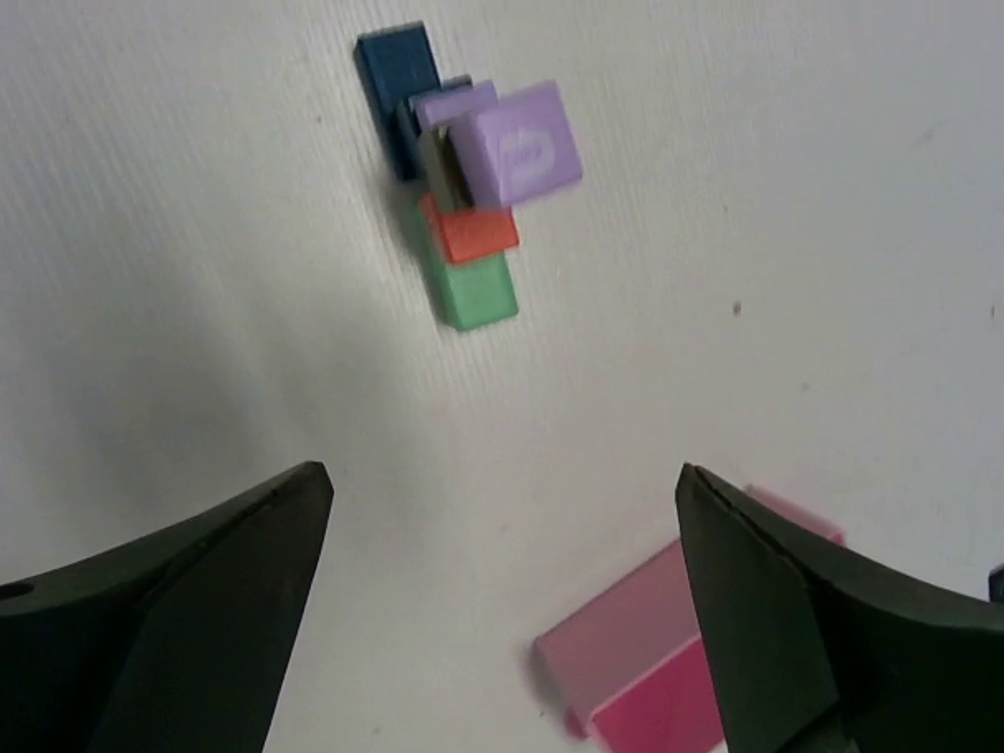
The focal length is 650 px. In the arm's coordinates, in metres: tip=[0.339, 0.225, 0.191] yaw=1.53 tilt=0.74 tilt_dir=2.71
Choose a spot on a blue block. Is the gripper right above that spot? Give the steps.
Blue block: at (394, 58)
Going straight down, the gripper lands at: (398, 365)
Error right in the picture ≈ 0.001 m
Error up in the picture ≈ 0.133 m
Picture right, in the arm's axes = (cos(yaw), sin(yaw)) = (cos(1.53), sin(1.53)) = (0.041, 0.999)
Picture up, in the arm's axes = (-sin(yaw), cos(yaw)) = (-0.999, 0.041)
Move = error right * picture right + error up * picture up = 0.001 * (0.041, 0.999) + 0.133 * (-0.999, 0.041) = (-0.133, 0.006) m
Target = tip + move = (0.339, 0.225) + (-0.133, 0.006) = (0.206, 0.231) m
Distance to move = sqrt((-0.133)^2 + 0.006^2) = 0.133 m
Lined up (within 0.02 m)? 0.133 >= 0.02, so no
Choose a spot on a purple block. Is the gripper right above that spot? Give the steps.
Purple block: at (516, 149)
Going straight down, the gripper lands at: (398, 365)
Error right in the picture ≈ 0.022 m
Error up in the picture ≈ 0.082 m
Picture right, in the arm's axes = (cos(yaw), sin(yaw)) = (cos(1.53), sin(1.53)) = (0.041, 0.999)
Picture up, in the arm's axes = (-sin(yaw), cos(yaw)) = (-0.999, 0.041)
Move = error right * picture right + error up * picture up = 0.022 * (0.041, 0.999) + 0.082 * (-0.999, 0.041) = (-0.081, 0.025) m
Target = tip + move = (0.339, 0.225) + (-0.081, 0.025) = (0.258, 0.250) m
Distance to move = sqrt((-0.081)^2 + 0.025^2) = 0.085 m
Lined up (within 0.02 m)? 0.085 >= 0.02, so no
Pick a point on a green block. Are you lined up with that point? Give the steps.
Green block: at (475, 293)
Going straight down, the gripper lands at: (398, 365)
Error right in the picture ≈ 0.032 m
Error up in the picture ≈ 0.035 m
Picture right, in the arm's axes = (cos(yaw), sin(yaw)) = (cos(1.53), sin(1.53)) = (0.041, 0.999)
Picture up, in the arm's axes = (-sin(yaw), cos(yaw)) = (-0.999, 0.041)
Move = error right * picture right + error up * picture up = 0.032 * (0.041, 0.999) + 0.035 * (-0.999, 0.041) = (-0.034, 0.033) m
Target = tip + move = (0.339, 0.225) + (-0.034, 0.033) = (0.305, 0.258) m
Distance to move = sqrt((-0.034)^2 + 0.033^2) = 0.047 m
Lined up (within 0.02 m)? 0.047 >= 0.02, so no
